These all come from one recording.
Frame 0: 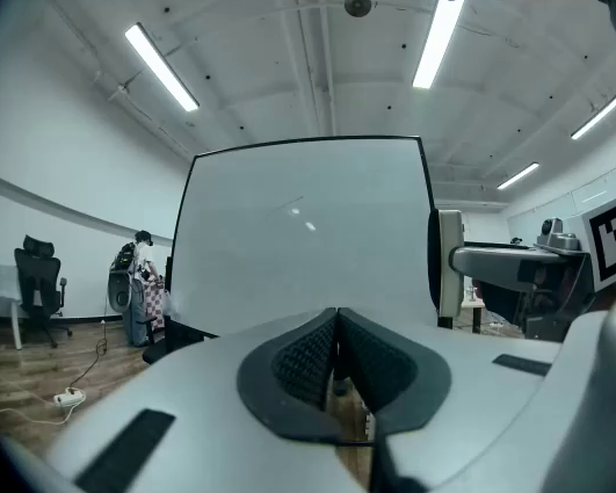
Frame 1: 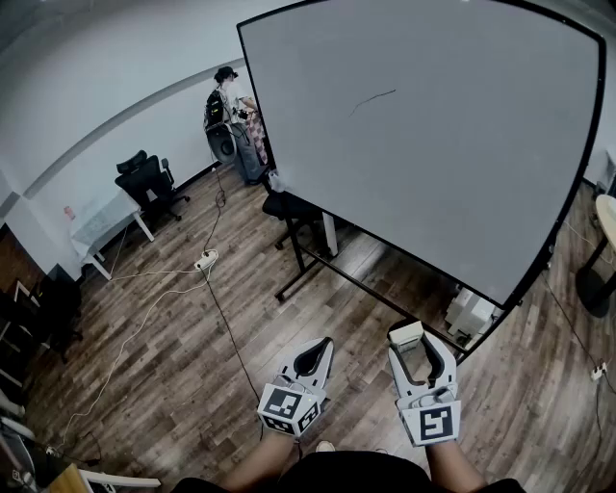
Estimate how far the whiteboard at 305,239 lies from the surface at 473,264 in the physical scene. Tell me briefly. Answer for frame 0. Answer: Best guess: 0.60 m.
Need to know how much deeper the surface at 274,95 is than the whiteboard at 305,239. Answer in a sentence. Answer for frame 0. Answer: I'd say 1.44 m.
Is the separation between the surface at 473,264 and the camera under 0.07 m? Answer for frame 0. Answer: No.
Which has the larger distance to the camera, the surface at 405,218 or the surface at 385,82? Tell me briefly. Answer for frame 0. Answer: The surface at 385,82, I'd say.
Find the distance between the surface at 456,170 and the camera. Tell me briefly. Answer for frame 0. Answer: Looks like 3.38 m.
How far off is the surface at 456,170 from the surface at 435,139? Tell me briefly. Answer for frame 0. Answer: Somewhere around 1.41 m.
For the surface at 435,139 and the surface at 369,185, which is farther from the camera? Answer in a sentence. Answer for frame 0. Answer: My answer is the surface at 435,139.
